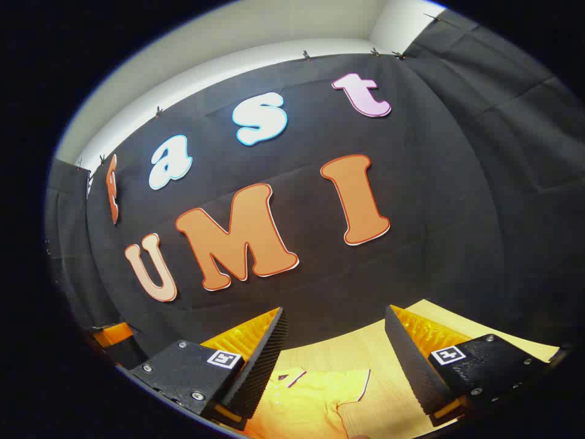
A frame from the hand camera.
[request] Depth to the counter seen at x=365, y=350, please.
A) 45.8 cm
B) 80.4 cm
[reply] A
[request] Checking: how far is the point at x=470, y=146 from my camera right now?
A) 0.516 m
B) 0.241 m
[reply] A
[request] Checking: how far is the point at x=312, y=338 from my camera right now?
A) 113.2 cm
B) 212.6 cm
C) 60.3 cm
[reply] C
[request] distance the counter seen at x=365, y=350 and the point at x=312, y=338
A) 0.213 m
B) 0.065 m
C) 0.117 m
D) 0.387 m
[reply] A
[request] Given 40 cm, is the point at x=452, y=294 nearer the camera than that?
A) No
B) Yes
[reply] A
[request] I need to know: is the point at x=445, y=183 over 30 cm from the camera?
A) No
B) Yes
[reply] B
